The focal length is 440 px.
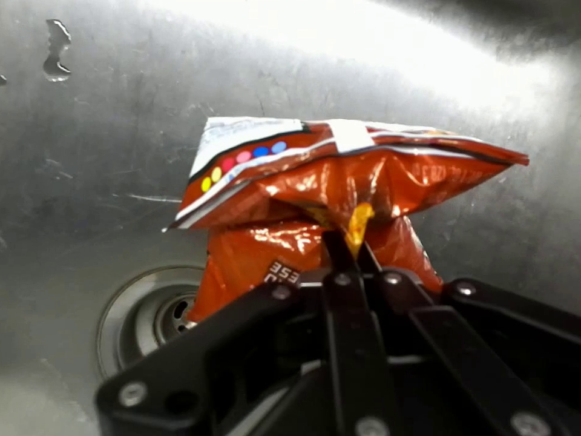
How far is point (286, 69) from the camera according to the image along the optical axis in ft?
0.831

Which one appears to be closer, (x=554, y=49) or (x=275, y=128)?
(x=275, y=128)

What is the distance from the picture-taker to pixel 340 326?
100mm

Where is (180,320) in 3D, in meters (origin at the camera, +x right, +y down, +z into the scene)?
(-0.071, 0.066, 0.280)

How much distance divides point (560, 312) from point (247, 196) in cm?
9.1

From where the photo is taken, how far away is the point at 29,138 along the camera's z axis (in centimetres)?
25.2

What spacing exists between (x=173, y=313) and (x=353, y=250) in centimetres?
17.3

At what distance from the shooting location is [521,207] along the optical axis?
0.253 m

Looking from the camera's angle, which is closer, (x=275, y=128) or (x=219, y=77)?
(x=275, y=128)

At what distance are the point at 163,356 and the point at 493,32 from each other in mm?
244

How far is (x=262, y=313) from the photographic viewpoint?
11.1 cm

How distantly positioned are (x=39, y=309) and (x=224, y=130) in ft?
0.637

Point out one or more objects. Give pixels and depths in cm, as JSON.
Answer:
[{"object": "basin floor", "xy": [23, 158], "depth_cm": 25.3}, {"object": "drain", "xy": [137, 321], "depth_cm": 28.0}, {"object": "packet", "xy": [258, 248], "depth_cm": 15.3}]

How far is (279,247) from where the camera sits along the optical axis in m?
0.153

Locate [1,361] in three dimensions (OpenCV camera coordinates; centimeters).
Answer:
(-18.6, 9.2, 27.4)

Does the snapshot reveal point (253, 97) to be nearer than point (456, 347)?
No

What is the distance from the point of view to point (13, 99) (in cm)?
24.7

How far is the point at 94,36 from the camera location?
0.245 meters
